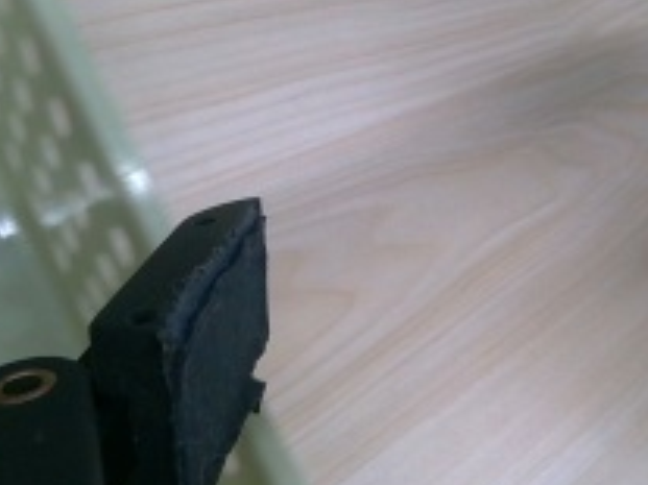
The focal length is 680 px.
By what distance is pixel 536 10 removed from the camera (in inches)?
12.82

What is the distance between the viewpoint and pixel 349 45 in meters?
0.27

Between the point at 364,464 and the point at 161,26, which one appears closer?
the point at 364,464

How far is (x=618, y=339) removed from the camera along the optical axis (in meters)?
0.28

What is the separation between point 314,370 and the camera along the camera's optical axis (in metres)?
0.22

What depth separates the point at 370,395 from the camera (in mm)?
227

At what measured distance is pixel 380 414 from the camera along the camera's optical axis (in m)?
0.23

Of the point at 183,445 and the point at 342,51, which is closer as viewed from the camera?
the point at 183,445

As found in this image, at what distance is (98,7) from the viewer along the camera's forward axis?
0.775ft

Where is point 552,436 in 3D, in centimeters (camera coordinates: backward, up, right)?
(-24.8, -7.2, 8.5)

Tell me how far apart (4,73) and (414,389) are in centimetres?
15.4

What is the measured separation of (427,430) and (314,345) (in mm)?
48

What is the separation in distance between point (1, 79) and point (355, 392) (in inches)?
5.31

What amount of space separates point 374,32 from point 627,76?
0.15 meters

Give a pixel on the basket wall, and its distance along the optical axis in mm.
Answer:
[20, 92], 162 mm

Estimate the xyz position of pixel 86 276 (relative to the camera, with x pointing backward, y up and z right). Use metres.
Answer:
(-0.171, -0.008, -0.056)

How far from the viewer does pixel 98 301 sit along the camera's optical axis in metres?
0.17

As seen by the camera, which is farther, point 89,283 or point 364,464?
point 364,464
